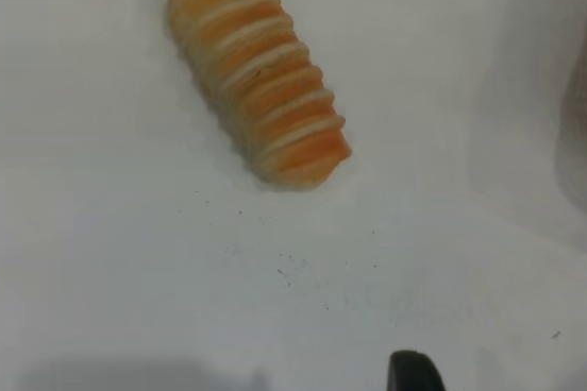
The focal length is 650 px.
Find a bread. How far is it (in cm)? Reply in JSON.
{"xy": [257, 74], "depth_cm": 31.1}
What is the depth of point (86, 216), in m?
0.327
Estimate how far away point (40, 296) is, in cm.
31.3
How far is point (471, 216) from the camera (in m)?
0.371
